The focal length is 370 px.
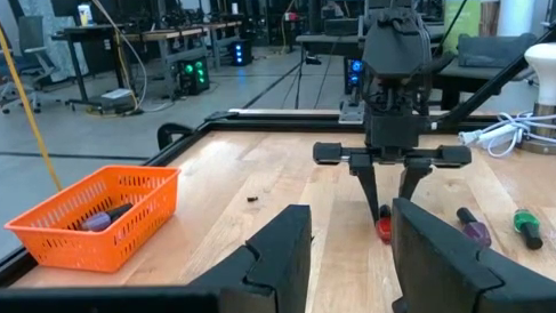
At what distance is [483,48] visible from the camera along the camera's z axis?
39.43 inches

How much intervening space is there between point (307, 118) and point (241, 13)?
162.22 inches

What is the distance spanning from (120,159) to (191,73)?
1534 millimetres

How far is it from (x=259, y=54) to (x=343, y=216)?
459.7 centimetres

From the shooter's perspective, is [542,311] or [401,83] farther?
[401,83]

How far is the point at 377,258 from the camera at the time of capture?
0.378 m

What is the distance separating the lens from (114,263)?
390mm

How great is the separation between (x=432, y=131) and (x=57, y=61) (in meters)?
4.442

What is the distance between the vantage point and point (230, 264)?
2.67 inches

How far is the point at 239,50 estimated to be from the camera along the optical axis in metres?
4.529

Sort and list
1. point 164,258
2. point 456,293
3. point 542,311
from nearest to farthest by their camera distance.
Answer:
point 542,311 → point 456,293 → point 164,258

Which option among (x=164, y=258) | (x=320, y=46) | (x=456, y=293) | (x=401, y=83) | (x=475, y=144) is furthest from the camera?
(x=320, y=46)

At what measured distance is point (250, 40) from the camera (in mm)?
4611

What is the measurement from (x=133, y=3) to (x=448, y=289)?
13.519ft

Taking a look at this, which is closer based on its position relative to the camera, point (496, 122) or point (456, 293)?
point (456, 293)

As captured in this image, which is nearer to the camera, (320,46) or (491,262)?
(491,262)

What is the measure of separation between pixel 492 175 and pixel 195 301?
59.3 centimetres

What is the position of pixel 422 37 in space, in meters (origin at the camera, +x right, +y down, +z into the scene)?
(0.149, -0.123, 0.364)

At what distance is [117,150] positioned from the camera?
281.2 centimetres

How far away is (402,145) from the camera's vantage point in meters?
0.386

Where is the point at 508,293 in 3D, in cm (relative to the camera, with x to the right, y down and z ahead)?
(3.6, 2.1, 5.4)

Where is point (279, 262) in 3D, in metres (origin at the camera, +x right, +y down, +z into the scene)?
(0.000, 0.019, 0.068)

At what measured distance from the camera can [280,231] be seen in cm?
8.2
